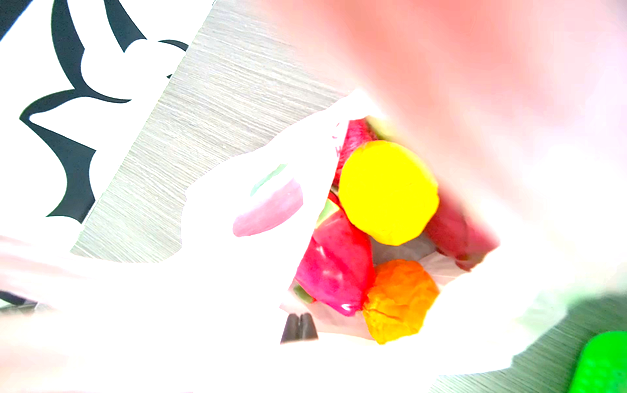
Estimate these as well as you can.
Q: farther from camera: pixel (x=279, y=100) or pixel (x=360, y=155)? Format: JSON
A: {"estimate": "pixel (x=279, y=100)"}
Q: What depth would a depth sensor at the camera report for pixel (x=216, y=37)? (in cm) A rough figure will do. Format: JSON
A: {"estimate_cm": 36}
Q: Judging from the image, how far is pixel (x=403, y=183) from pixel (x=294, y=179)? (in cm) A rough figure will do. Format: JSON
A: {"estimate_cm": 7}
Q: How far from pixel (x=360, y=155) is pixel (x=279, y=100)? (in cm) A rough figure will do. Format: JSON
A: {"estimate_cm": 20}
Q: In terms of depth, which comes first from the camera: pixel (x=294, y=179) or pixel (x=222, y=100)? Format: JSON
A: {"estimate": "pixel (x=294, y=179)"}
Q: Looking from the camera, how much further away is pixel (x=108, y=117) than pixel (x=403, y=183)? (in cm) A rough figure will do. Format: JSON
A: {"estimate_cm": 21}
